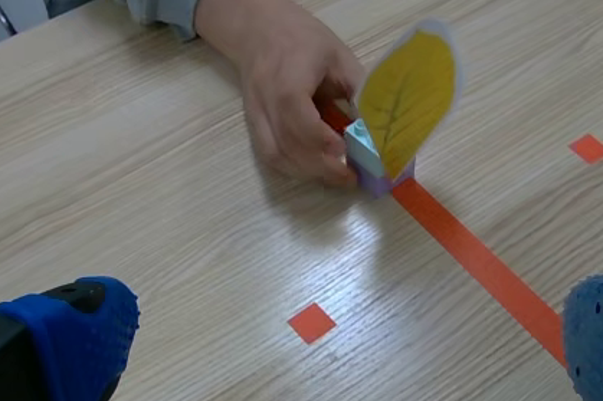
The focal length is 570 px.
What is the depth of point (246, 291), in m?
0.336
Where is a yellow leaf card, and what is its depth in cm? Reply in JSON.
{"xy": [410, 91], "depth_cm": 29.5}
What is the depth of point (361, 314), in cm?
32.0
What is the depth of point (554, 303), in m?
0.312
